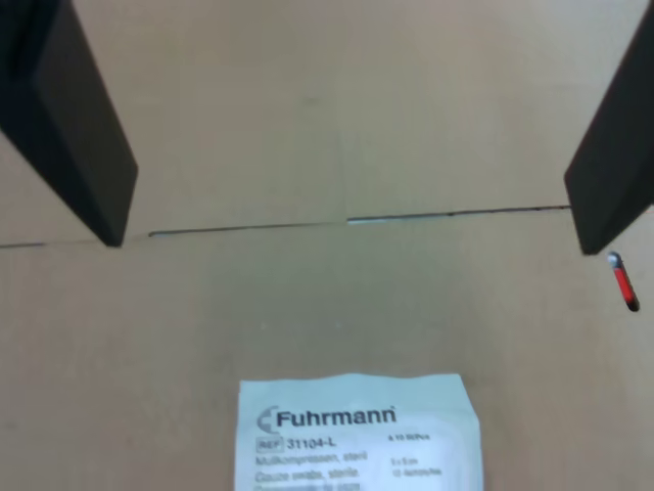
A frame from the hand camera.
From the lens, the sachet located at (360, 435) is about 22 cm away.
The depth of point (270, 403) is 22 cm.
Looking at point (191, 364) and point (351, 174), what sits nearer the lens is point (191, 364).
